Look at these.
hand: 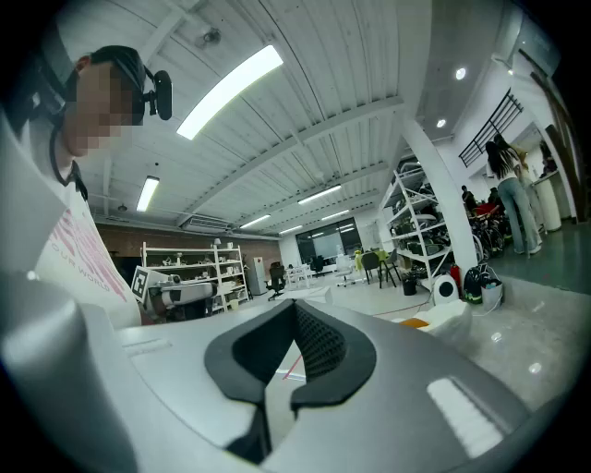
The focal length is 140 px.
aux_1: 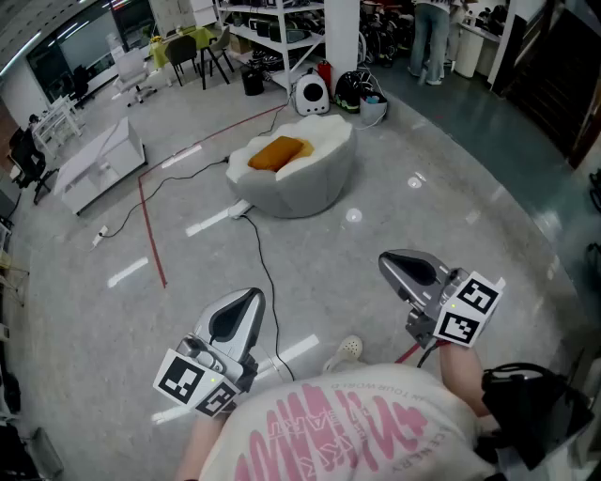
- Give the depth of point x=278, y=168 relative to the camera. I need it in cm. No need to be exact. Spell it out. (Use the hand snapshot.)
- Two hundred seventy-one centimetres
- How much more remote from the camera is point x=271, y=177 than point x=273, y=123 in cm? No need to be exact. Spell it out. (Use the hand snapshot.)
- One hundred thirty centimetres
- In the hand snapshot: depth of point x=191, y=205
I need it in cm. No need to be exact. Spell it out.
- Three hundred six centimetres
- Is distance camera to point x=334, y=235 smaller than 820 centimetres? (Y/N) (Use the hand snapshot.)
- Y
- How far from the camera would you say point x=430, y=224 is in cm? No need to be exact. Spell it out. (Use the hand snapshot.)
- One hundred sixty-nine centimetres
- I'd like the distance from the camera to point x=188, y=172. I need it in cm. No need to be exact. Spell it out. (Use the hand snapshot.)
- Two hundred four centimetres
